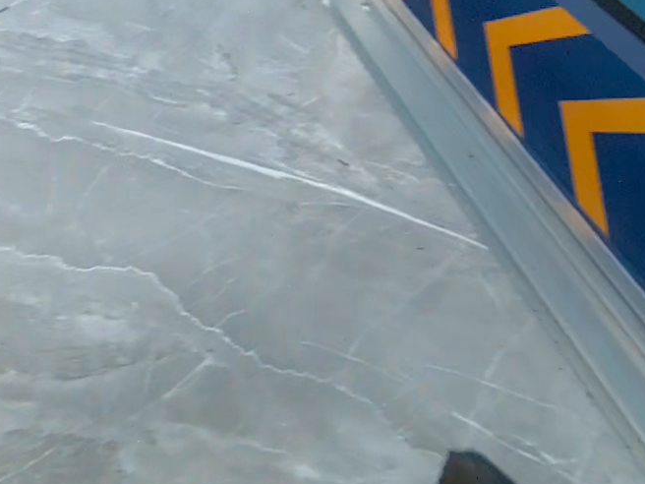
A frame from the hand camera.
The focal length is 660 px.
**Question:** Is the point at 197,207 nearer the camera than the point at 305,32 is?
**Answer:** Yes.

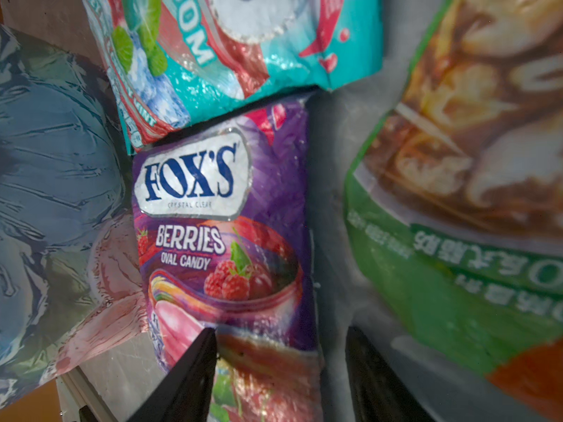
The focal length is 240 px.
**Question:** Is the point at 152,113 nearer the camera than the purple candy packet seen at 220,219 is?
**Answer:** No.

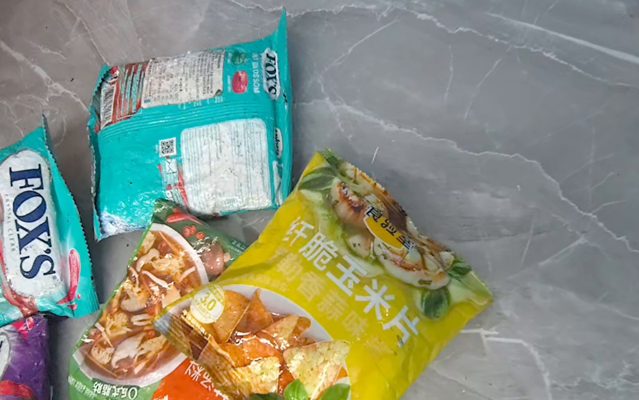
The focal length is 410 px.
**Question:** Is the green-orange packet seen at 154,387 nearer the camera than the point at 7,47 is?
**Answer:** Yes.

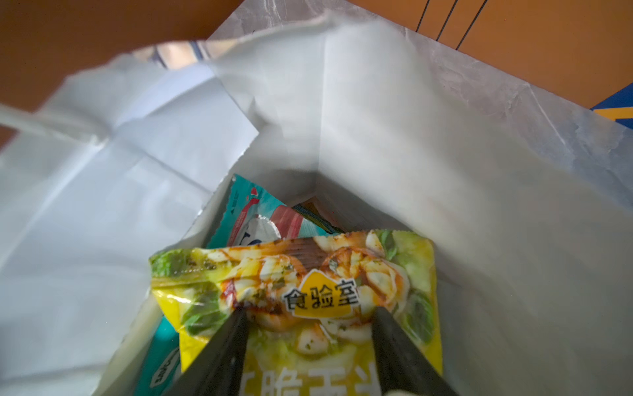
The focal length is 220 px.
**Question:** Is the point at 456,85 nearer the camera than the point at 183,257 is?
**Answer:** No.

